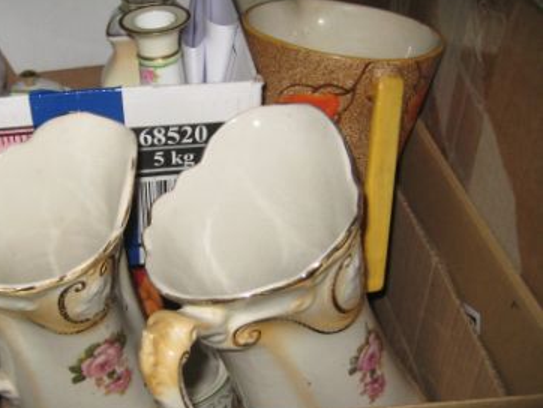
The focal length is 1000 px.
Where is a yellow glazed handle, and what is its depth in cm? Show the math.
Position in the image: (381, 176)
Edges: (372, 291), (389, 75)
Size in the image = sqrt((389 - 372)**2 + (291 - 75)**2) = 217 px
Real size ~ 13.2 cm
Distance from the camera = focal length * real size / size in the image = 1000 * 13.2 / 217 = 60.8 cm
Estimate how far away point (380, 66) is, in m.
0.641
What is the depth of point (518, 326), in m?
0.624
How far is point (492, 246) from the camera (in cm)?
66.1
